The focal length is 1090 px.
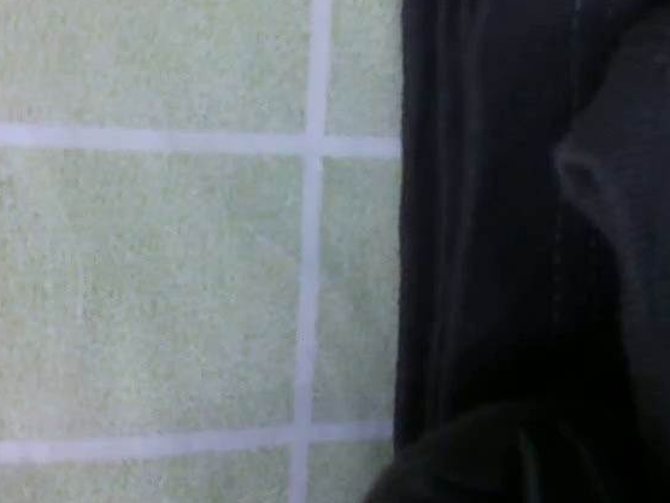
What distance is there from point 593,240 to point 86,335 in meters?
0.065

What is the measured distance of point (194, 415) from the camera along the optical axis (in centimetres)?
14.1

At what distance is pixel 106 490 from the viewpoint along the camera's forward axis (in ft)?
0.452

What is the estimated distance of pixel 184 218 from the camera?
137mm

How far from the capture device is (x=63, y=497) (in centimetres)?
13.6

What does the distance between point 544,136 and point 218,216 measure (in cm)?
4.3

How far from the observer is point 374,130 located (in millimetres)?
145

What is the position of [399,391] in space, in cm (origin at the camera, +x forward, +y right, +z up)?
(14.9, 0.9, -1.9)

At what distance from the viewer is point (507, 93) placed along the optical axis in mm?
138

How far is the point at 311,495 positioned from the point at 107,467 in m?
0.029

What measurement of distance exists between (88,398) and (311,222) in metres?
0.036

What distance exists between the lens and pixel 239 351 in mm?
142

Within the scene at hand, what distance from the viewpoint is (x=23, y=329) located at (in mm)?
131

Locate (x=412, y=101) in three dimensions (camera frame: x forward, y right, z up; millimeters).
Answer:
(143, 10, 20)

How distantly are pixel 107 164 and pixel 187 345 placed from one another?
2.5 centimetres

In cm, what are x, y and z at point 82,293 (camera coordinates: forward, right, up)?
(13.3, -3.1, -0.5)

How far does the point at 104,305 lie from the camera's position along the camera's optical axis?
0.134 meters
